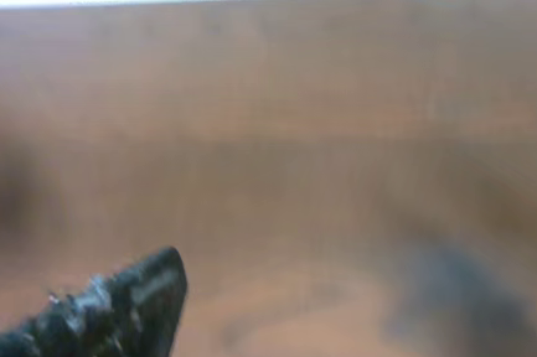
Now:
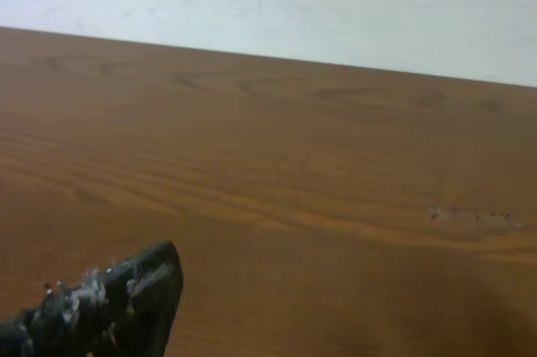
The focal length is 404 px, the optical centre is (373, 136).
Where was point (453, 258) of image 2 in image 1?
[437, 142]
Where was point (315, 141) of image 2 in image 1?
[330, 68]
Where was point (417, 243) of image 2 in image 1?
[412, 135]
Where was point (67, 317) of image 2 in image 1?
on the gripper
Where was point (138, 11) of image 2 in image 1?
out of view
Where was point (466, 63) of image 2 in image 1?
out of view
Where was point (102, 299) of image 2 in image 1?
on the gripper
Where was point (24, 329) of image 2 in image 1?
on the gripper
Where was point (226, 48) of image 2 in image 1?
out of view
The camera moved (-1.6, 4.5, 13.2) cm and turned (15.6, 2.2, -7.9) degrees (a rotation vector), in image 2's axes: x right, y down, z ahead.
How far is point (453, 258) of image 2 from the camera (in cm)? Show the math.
Match in image 1: (437, 142)
Lens distortion: small
With the camera's turn undone = (437, 142) rotated by (-15.6, -2.2, 7.9) degrees = (414, 263)
Disparity in x = 414 - 453 = -39 px
Pixels from centre = 414 - 373 = 41 px
Depth = (focal length · move right - pixels from centre · move ahead) / disparity = (404 · (-1.6) - 41 · 13.2) / (-39) = (-646.4 - 541.2) / (-39) = -1187.6 / (-39) = 30.5 cm
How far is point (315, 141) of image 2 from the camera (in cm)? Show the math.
Match in image 1: (330, 68)
Lens distortion: small
With the camera's turn undone = (330, 68) rotated by (-15.6, -2.2, 7.9) degrees = (317, 172)
Disparity in y = 172 - 141 = 31 px
Pixels from centre = 172 - 136 = 36 px
Depth = (focal length · move down - pixels from centre · move ahead) / disparity = (404 · 4.5 - 36 · 13.2) / 31 = (1818 - 475.2) / 31 = 1342.8 / 31 = 43.3 cm
